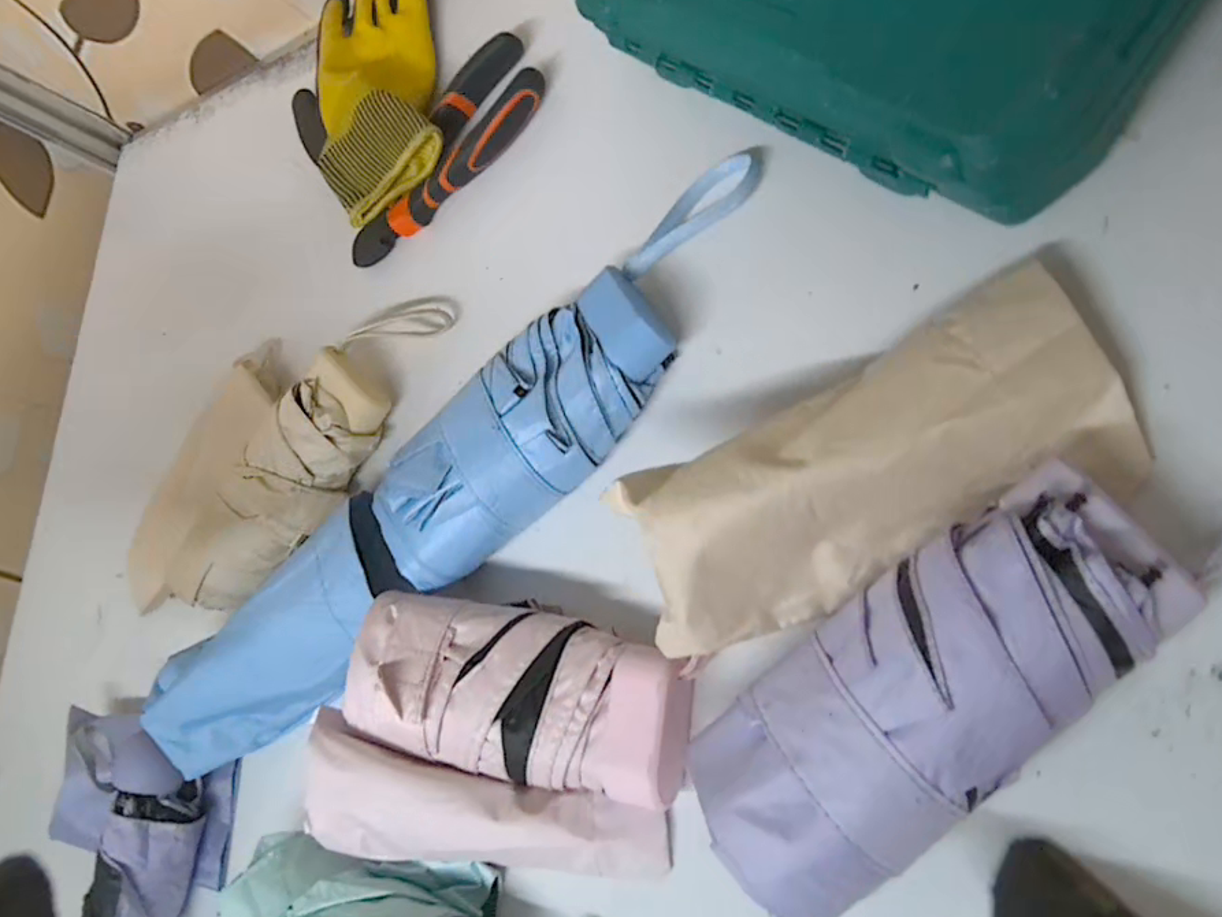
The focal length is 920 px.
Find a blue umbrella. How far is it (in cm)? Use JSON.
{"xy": [546, 409], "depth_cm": 40.2}
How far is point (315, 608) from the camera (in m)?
0.468
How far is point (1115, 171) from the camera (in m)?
0.308
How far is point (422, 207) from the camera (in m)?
0.541
